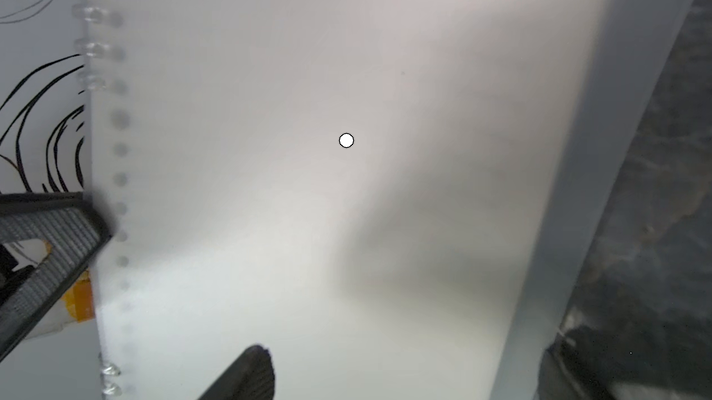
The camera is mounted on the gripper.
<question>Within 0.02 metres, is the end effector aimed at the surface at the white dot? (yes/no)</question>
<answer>No.</answer>
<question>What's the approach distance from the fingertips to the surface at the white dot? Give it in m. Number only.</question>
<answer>0.027</answer>
